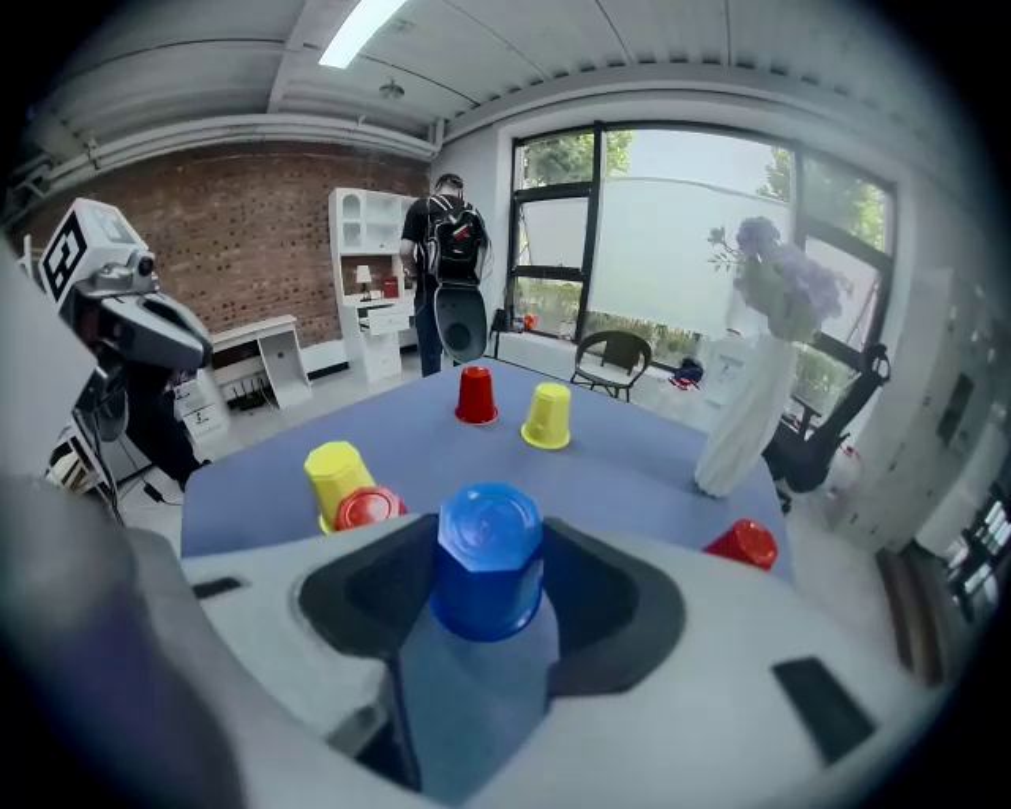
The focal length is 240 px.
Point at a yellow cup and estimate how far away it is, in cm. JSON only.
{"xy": [545, 428], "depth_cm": 32.4}
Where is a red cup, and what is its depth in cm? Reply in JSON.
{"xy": [476, 408], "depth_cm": 37.3}
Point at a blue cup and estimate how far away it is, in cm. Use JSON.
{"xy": [490, 556], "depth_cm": 8.6}
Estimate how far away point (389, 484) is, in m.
0.262
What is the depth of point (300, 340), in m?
2.070
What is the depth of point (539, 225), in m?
2.142
